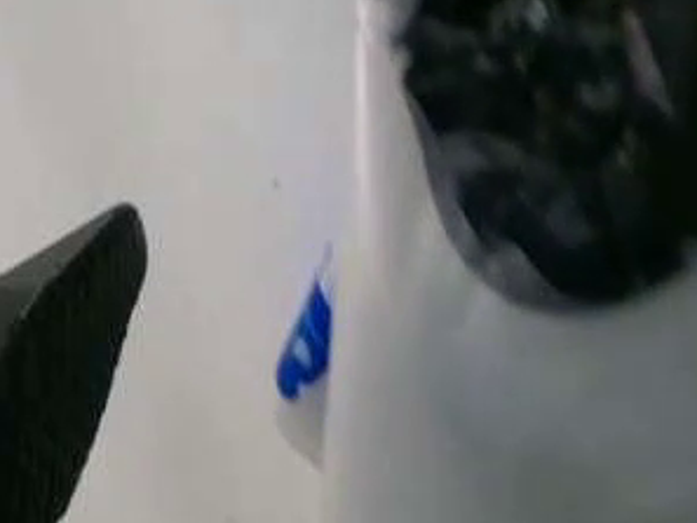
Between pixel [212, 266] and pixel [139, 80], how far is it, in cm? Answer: 6 centimeters
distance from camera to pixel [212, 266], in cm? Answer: 28 centimeters
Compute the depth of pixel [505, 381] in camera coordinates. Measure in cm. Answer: 14 centimeters
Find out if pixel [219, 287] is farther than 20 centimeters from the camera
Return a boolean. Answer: true
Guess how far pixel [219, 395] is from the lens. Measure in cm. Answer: 31 centimeters
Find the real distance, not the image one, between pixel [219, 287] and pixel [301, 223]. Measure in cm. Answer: 6 centimeters
